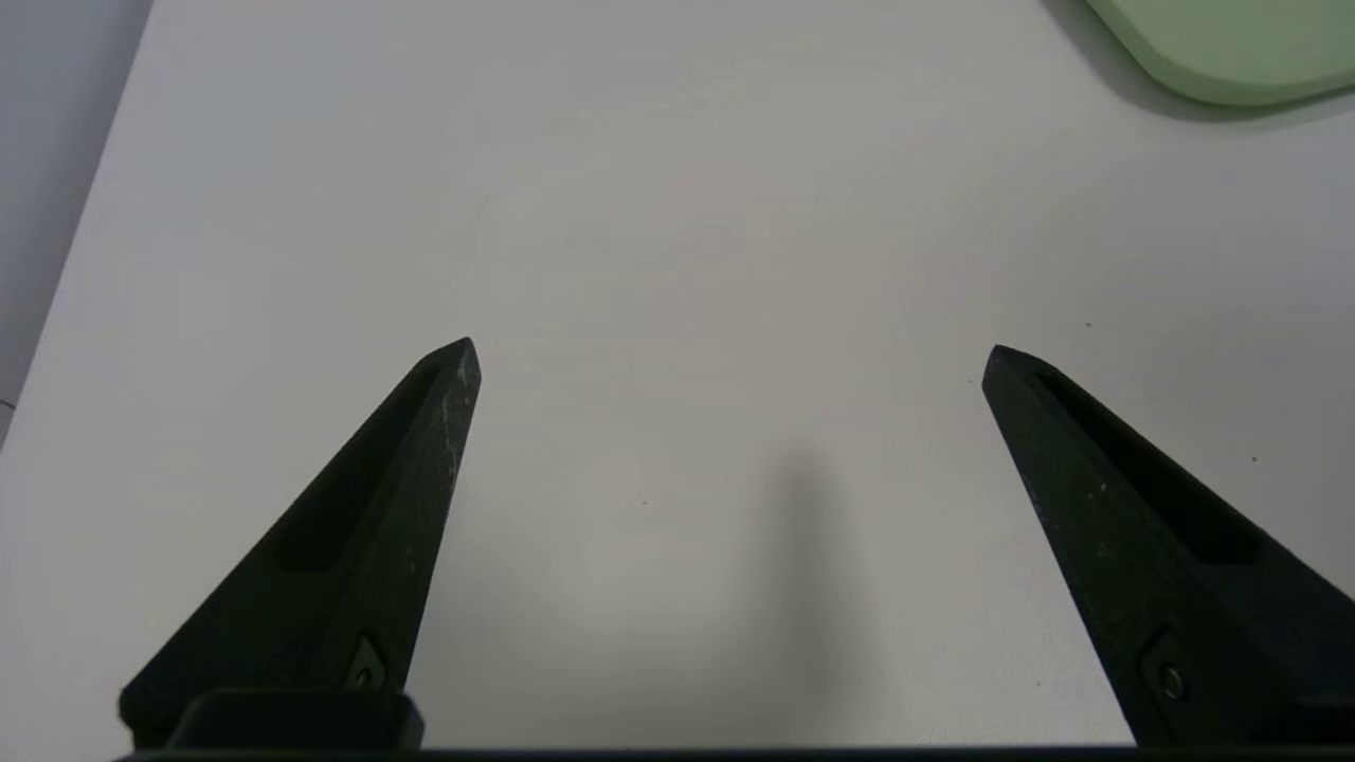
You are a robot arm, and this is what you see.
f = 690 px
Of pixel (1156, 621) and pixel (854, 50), pixel (854, 50) is lower.
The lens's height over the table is 18.2 centimetres.
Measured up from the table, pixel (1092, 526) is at 8.5 centimetres.
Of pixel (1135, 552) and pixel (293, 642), pixel (293, 642) is higher.
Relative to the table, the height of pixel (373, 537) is 11.2 centimetres.
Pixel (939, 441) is 0.0 centimetres above the table.
